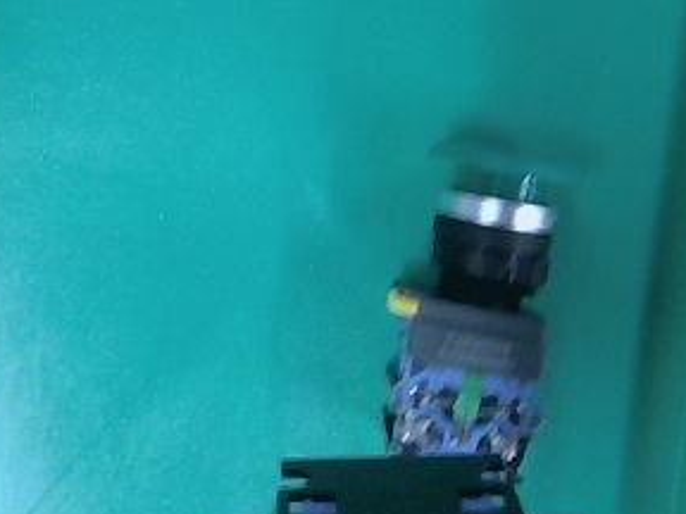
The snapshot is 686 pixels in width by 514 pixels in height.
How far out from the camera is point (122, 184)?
28.8cm

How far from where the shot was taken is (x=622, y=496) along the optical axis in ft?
0.992

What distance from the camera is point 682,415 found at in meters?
0.299

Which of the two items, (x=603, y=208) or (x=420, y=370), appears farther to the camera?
(x=603, y=208)

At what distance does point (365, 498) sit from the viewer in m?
0.159

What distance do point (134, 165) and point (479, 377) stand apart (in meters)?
0.104

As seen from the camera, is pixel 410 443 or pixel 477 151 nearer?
pixel 410 443

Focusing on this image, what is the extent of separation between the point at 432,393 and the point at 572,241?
0.061 metres

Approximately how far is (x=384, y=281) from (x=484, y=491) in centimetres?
13.6

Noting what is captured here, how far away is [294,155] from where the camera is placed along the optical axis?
291 mm

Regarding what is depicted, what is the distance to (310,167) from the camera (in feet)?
0.958

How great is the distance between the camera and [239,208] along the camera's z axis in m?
0.291

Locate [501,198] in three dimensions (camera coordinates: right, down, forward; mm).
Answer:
(42, -16, 296)

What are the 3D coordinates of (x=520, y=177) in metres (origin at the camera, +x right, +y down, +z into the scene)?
(0.047, -0.021, 0.296)

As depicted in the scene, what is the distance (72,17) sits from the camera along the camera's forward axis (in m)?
0.284

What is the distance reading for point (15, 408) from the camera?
0.950 ft

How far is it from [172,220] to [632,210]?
0.123 meters

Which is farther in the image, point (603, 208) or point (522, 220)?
point (603, 208)

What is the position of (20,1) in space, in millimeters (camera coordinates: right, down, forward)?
(-84, -67, 283)

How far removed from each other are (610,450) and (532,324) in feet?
0.166
